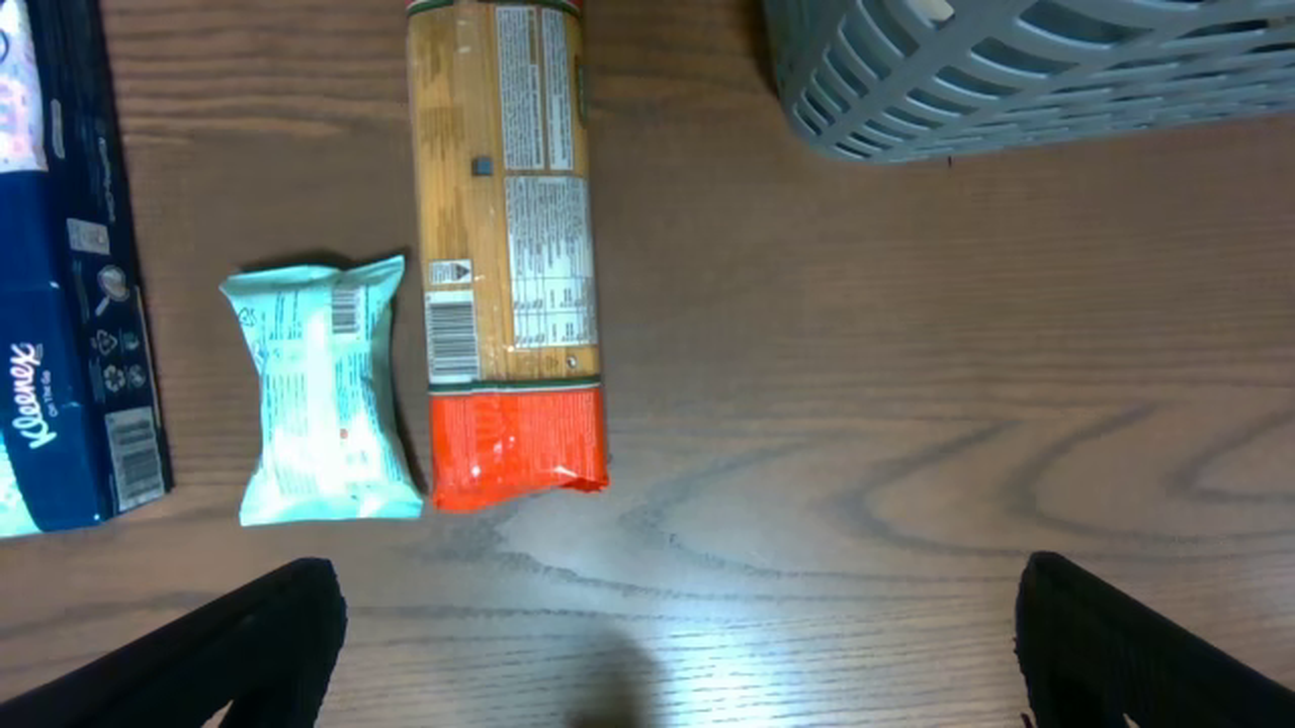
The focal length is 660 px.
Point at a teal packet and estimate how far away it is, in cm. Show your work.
Pixel: (312, 310)
Edges: (311, 266), (331, 518)
Apparent size = √((331 − 311)² + (518 − 266)²) = 253 px
Real size ≈ 12.2 cm
Depth = focal length × real size / apparent size = 660 × 12.2 / 253 = 31.8 cm
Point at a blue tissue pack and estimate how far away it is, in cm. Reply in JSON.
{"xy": [88, 468], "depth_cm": 28.3}
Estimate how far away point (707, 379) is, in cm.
35.0
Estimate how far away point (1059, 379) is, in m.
0.361
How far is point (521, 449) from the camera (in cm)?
31.6
